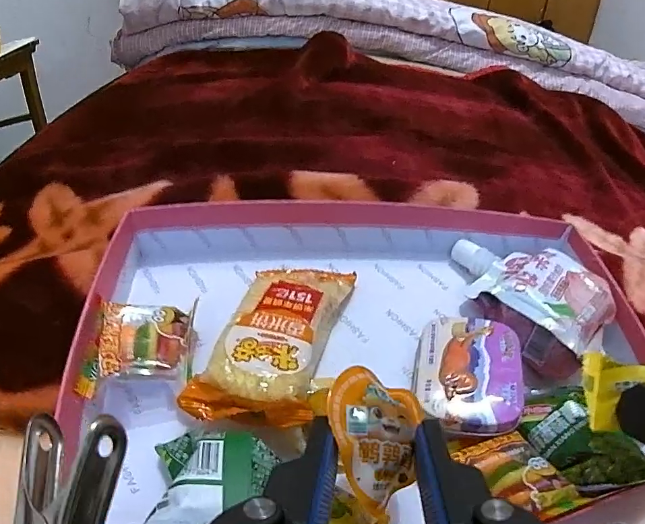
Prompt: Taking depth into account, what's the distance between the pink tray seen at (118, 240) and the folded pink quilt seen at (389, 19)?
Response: 34in

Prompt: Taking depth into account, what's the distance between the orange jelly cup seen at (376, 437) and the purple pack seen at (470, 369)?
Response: 3in

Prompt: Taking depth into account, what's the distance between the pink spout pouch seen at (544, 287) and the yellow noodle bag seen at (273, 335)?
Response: 5in

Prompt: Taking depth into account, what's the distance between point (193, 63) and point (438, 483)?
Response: 30in

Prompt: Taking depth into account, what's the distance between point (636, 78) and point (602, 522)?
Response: 49in

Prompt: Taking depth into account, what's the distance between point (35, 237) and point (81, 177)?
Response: 3in

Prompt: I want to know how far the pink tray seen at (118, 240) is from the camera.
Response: 8in

